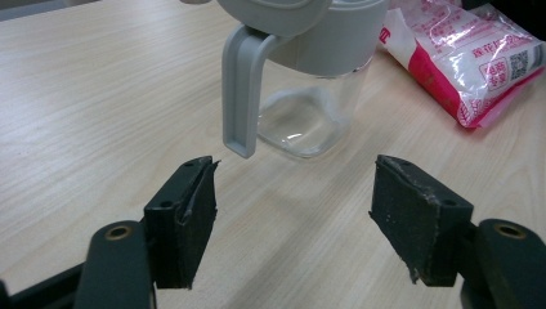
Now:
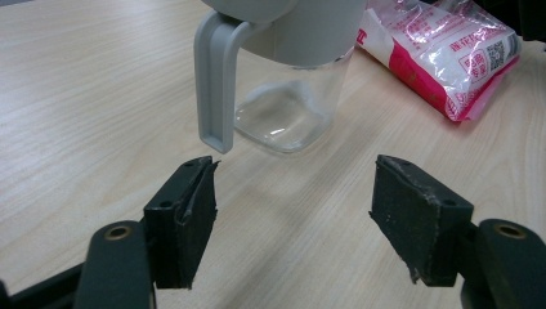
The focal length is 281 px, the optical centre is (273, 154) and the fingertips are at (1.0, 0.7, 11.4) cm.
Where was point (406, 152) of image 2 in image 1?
[422, 158]
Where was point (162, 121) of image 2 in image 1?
[185, 126]
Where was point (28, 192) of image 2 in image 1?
[65, 192]
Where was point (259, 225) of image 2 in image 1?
[279, 228]
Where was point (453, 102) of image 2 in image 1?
[467, 108]
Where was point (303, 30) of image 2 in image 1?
[326, 41]
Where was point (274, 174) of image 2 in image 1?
[294, 178]
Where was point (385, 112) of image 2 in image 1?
[402, 118]
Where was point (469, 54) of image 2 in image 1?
[490, 61]
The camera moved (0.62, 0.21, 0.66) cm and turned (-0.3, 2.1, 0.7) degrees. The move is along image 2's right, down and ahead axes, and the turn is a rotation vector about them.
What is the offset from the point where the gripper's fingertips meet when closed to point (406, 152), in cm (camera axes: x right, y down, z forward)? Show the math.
Match in image 1: (422, 158)
Lens distortion: small
With the camera's turn undone = (422, 158) rotated by (0.3, -2.1, -0.7) degrees = (409, 155)
Shift in x = 409 − 406 = 3 px, too small to triangulate
Depth ≈ 20.8 cm
Right of the camera = (x − centre x) × depth ÷ focal length = (406 − 273) × 20.8 ÷ 281 = 9.8 cm
Down from the camera = (y − centre y) × depth ÷ focal length = (152 − 154) × 20.8 ÷ 281 = -0.1 cm
From the fingertips = (right, down, depth) − fingertips = (9.8, -0.1, 20.8) − (1.0, 0.7, 11.4) = (8.8, -0.8, 9.4) cm
Would the fingertips close on that exact spot? no
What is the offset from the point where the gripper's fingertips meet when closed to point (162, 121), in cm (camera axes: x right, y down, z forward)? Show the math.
Match in image 1: (185, 126)
Lens distortion: small
With the camera's turn undone = (185, 126) rotated by (0.3, -2.1, -0.7) degrees = (173, 125)
Shift in x = 173 − 162 = 11 px
Pixels from centre = 173 − 273 = -100 px
Depth = (focal length × move right − pixels from centre × move ahead) ÷ shift = (281 × 0.62 − (-100) × 0.66) ÷ 11 = (174.22 − (-66)) ÷ 11 = 240.22 ÷ 11 = 21.8 cm
Right of the camera = (x − centre x) × depth ÷ focal length = (162 − 273) × 21.8 ÷ 281 = -8.6 cm
Down from the camera = (y − centre y) × depth ÷ focal length = (121 − 154) × 21.8 ÷ 281 = -2.6 cm
From the fingertips = (right, down, depth) − fingertips = (-8.6, -2.6, 21.8) − (1.0, 0.7, 11.4) = (-9.6, -3.3, 10.4) cm
Would the fingertips close on that exact spot? no
